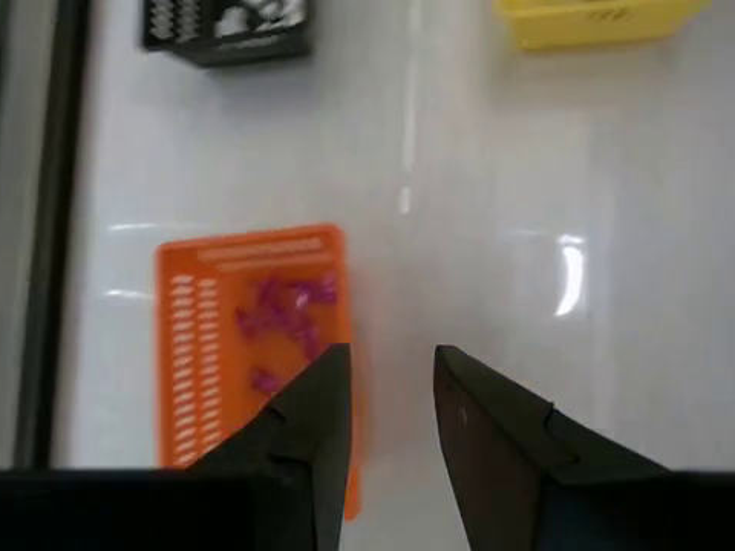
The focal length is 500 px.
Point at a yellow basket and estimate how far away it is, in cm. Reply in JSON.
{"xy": [553, 23], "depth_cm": 26.4}
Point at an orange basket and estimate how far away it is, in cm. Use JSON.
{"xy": [213, 268], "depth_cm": 31.9}
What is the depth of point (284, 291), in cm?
32.1
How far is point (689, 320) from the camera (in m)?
0.272
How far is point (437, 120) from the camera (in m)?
0.315
